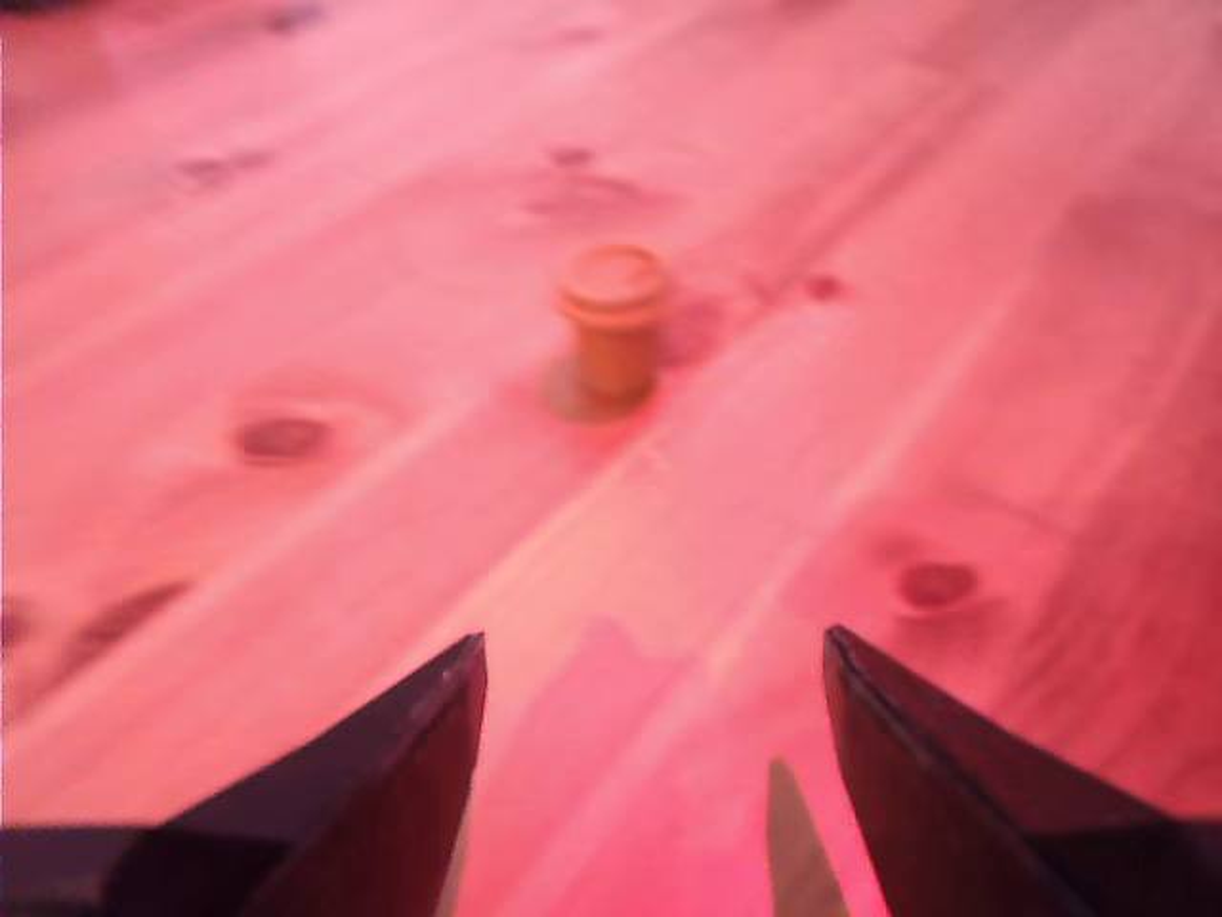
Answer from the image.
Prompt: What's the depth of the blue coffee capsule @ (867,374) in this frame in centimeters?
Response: Not in frame.

Prompt: Is a reddish-brown wooden table visible? (yes/no)
Response: Yes.

